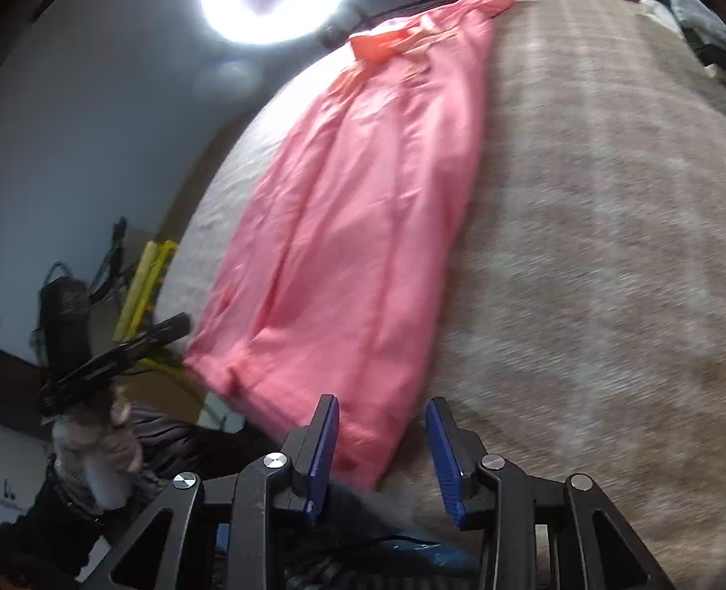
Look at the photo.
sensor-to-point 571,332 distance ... 97 mm
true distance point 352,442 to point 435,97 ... 245 mm
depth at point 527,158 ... 136 mm
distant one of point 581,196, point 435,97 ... Point 435,97
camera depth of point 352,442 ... 123 mm
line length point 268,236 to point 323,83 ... 290 mm
